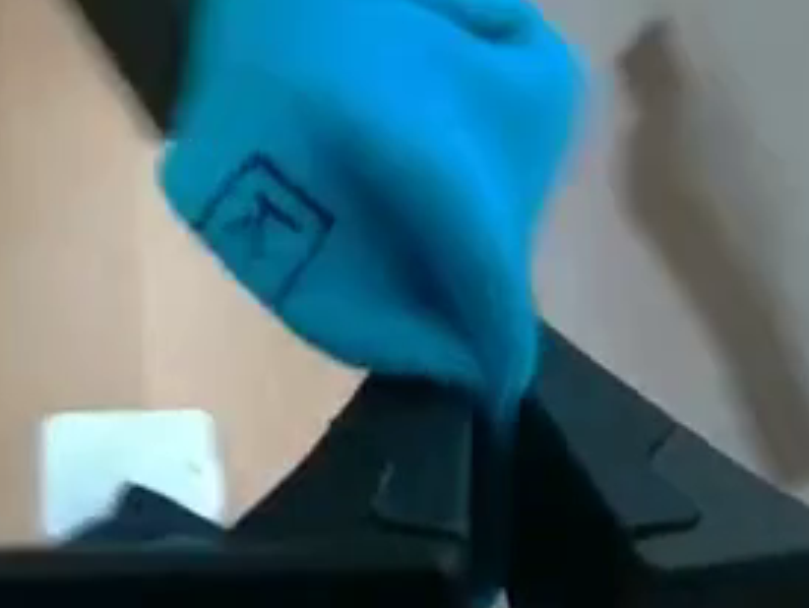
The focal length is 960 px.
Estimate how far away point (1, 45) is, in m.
0.33
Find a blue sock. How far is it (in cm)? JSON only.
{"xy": [382, 90], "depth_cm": 9.0}
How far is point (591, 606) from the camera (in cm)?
6.6
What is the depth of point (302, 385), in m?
0.31
